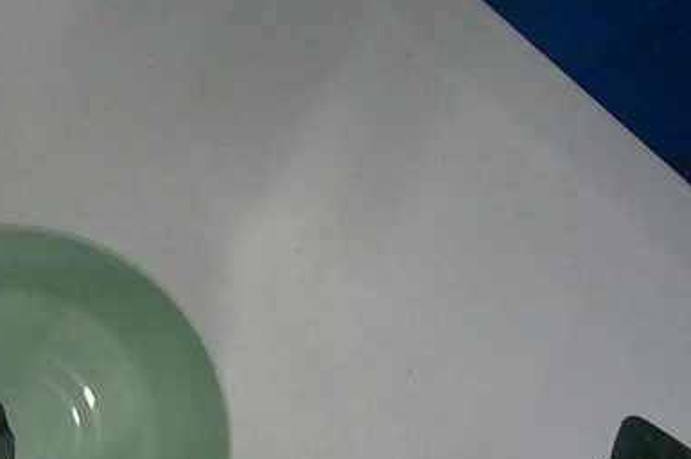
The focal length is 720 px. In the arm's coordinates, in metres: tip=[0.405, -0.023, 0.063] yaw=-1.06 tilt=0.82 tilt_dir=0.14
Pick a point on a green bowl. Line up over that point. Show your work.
Green bowl: pixel (65, 443)
Going straight down, the gripper lands at: (118, 432)
Gap right in the image ≈ -0.016 m
Gap up in the image ≈ -0.004 m
Image right, in the arm's axes = (cos(yaw), sin(yaw)) = (cos(-1.06), sin(-1.06)) = (0.489, -0.872)
Image up, in the arm's axes = (-sin(yaw), cos(yaw)) = (0.872, 0.489)
Move = gap right × image right + gap up × image up = -0.016 × (0.489, -0.872) + (-0.004) × (0.872, 0.489) = (-0.011, 0.012) m
Target = tip + move = (0.405, -0.023) + (-0.011, 0.012) = (0.394, -0.011) m
Length of the move = √((-0.011)² + 0.012²) = 0.016 m
Lined up before the move (within 0.02 m)? 0.016 < 0.02, so yes
